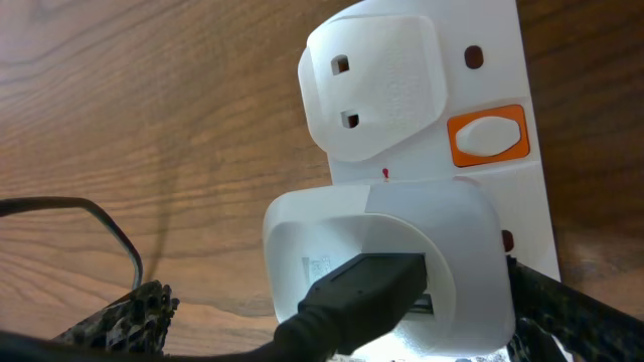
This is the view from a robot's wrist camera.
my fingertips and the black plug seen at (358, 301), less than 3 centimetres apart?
Nope.
